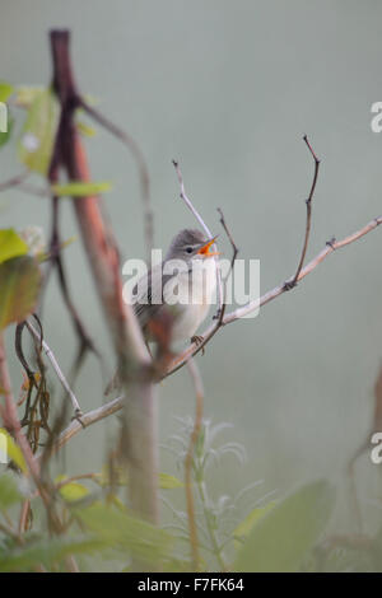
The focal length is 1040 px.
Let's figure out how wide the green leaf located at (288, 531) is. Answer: Approx. 1.2 inches.
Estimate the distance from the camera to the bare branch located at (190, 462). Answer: Approx. 22.7 inches.
